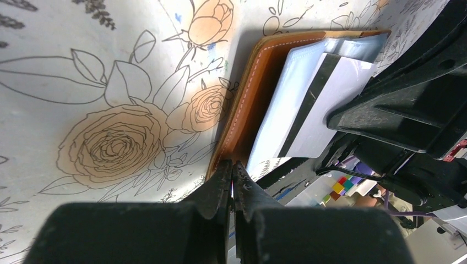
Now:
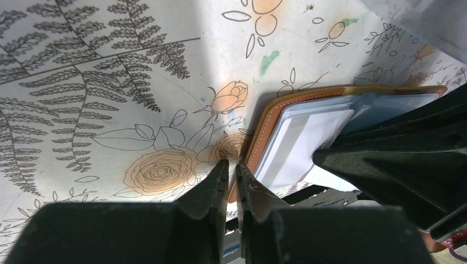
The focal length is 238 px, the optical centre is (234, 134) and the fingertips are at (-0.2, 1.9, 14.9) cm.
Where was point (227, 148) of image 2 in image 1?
[204, 109]
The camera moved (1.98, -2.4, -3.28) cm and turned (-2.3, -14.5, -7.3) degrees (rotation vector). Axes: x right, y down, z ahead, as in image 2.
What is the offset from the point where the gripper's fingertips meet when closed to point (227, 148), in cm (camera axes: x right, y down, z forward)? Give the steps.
Match in image 1: (204, 109)
Lens distortion: small
Without the rotation = (204, 109) rotated by (2.3, 14.5, 7.3) degrees = (268, 99)
Disparity in y = 99 - 148 = -49 px
Pixels from centre = 99 - 134 = -35 px
Depth = (focal length * move down - pixels from centre * move ahead) / disparity = (238 * (-2.4) - (-35) * (-3.28)) / (-49) = (-571.2 - 114.8) / (-49) = -686 / (-49) = 14.0 cm
Right of the camera = (x - centre x) * depth / focal length = (227 - 234) * 14.0 / 238 = -0.4 cm
Down from the camera = (y - centre y) * depth / focal length = (148 - 134) * 14.0 / 238 = 0.8 cm
From the fingertips = (right, down, depth) - fingertips = (-0.4, 0.8, 14.0) - (-0.2, 1.9, 14.9) = (-0.2, -1.1, -0.9) cm
Between the fingers? maybe
